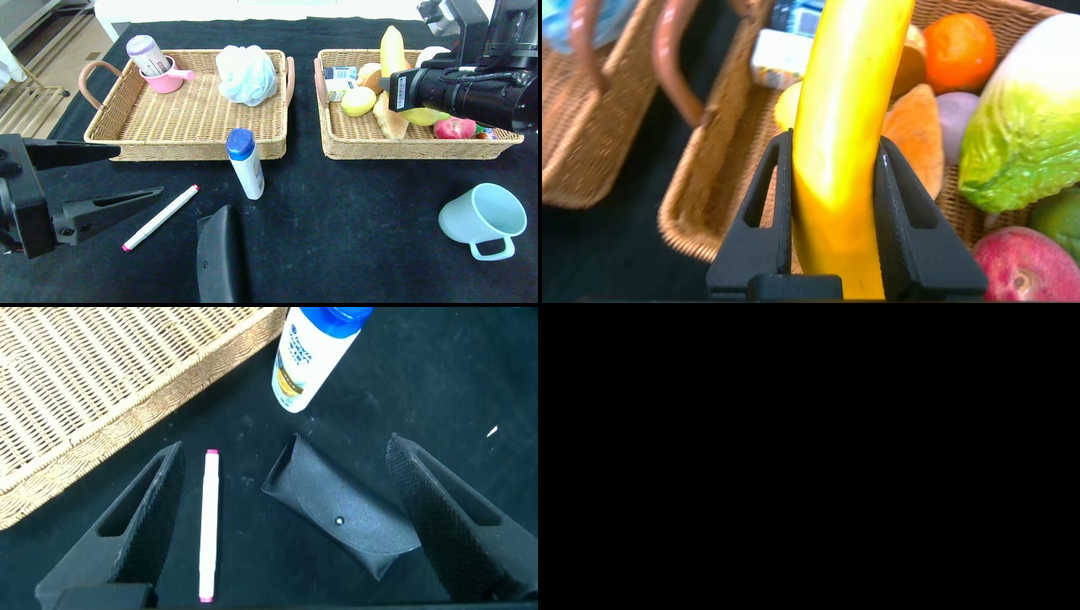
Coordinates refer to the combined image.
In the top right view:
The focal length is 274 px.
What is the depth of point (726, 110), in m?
0.231
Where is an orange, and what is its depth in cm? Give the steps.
Location: (960, 50)
Edge pixels: (925, 54), (996, 50)
Size in the image = sqrt((996 - 925)^2 + (54 - 50)^2) = 71 px
Real size: about 6.2 cm
Distance from the camera = focal length * real size / size in the image = 274 * 6.2 / 71 = 23.9 cm
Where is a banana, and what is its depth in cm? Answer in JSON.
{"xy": [849, 109], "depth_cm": 9.9}
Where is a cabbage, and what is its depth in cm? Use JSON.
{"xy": [1021, 144], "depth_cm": 17.6}
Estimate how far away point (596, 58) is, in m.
0.183
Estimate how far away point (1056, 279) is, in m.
0.182
